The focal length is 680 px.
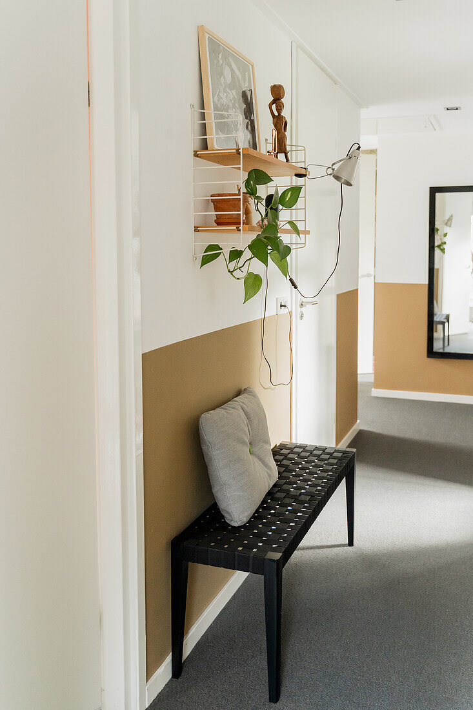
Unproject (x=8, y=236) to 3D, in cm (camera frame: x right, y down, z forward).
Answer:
(-52, -27, 155)

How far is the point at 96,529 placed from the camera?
1.95 m

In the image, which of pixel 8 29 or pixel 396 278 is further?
pixel 396 278

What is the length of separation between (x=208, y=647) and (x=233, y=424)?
793 mm

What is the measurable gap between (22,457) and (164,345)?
617 millimetres

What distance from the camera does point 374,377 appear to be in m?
6.42

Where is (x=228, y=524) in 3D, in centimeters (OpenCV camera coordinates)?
(-3, 57, 231)

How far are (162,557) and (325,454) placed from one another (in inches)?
43.4

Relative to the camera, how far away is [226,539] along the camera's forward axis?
2.17 meters

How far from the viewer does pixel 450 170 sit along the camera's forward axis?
593cm

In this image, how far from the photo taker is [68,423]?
1800 mm

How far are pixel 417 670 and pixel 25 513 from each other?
1430mm

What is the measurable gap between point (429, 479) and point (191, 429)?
90.0 inches

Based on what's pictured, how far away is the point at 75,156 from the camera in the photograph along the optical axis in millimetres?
1768

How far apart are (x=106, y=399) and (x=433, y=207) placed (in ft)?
15.7

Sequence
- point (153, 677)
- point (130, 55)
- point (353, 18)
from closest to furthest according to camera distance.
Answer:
point (130, 55), point (153, 677), point (353, 18)

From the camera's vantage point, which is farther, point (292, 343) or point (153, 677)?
point (292, 343)

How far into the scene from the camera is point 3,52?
4.92 ft

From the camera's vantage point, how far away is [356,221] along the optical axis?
485cm

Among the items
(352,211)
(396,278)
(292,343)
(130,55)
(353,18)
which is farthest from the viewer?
(396,278)

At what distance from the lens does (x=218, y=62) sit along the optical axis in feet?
7.75

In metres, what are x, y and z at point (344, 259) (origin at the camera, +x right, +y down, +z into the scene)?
(0.72, -0.63, 4.54)

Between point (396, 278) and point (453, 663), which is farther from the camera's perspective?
point (396, 278)
